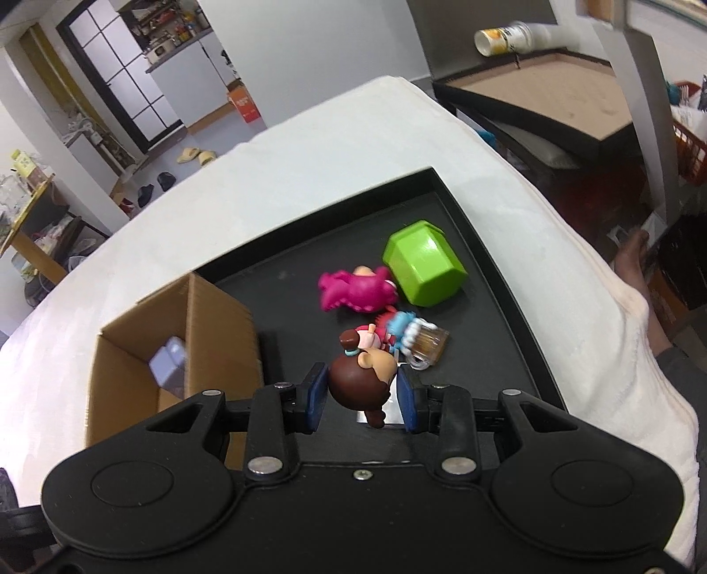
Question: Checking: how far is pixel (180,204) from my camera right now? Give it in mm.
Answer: Approximately 537 millimeters.

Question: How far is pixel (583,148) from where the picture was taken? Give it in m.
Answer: Approximately 0.286 meters.

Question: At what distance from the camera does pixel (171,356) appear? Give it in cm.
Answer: Approximately 25.0 centimeters.

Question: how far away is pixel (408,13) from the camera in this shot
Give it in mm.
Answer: Approximately 1050 millimeters.

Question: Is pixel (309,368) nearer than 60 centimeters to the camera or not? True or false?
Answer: True.

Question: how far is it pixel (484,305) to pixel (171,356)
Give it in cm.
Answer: Approximately 26.5 centimeters.

